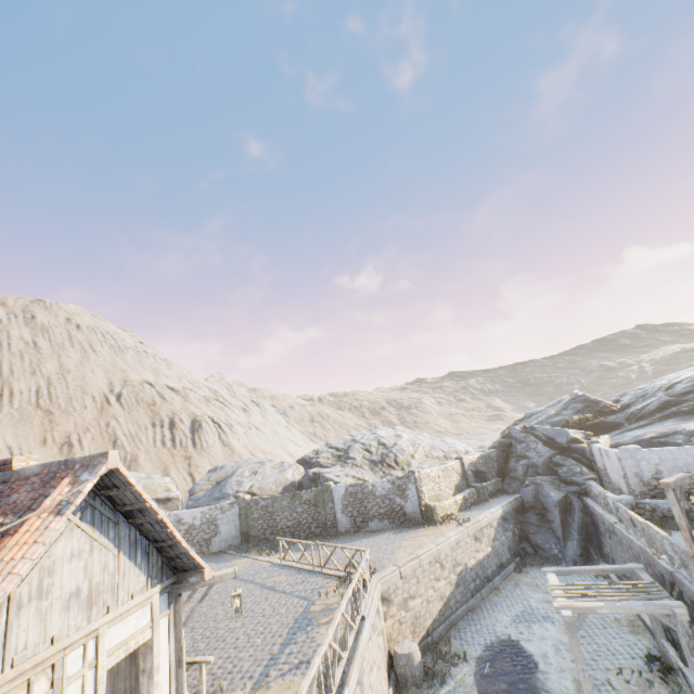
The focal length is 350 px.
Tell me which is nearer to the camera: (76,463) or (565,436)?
(76,463)

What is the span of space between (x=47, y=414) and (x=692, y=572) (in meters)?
64.2

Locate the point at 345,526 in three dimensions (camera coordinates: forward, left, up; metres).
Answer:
(22.80, 0.11, -11.79)

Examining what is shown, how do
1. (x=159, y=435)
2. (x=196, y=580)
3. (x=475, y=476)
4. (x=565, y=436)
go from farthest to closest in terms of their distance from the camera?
1. (x=159, y=435)
2. (x=475, y=476)
3. (x=565, y=436)
4. (x=196, y=580)

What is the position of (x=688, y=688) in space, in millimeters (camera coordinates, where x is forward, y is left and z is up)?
(10312, -10135, -10135)

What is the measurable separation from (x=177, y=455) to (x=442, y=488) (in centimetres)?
3850

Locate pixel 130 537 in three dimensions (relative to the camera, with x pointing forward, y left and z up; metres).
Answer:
(7.44, 4.64, -4.08)

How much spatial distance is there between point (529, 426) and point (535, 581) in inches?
470

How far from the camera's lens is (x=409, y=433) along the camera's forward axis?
131ft

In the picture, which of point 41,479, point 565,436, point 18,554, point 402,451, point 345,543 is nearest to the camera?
point 18,554

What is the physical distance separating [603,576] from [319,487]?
1646 cm

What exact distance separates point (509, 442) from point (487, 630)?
603 inches

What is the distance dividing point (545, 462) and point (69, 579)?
26569 mm

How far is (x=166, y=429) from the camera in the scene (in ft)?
172

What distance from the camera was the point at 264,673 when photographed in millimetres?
9305

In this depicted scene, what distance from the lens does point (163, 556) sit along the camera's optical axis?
8.10 m

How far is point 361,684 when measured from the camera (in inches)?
375

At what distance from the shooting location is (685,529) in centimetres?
949

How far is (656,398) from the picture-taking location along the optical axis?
1078 inches

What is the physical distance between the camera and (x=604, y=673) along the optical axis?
461 inches

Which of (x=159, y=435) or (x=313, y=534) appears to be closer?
(x=313, y=534)

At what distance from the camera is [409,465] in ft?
98.0

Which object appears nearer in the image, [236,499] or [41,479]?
[41,479]
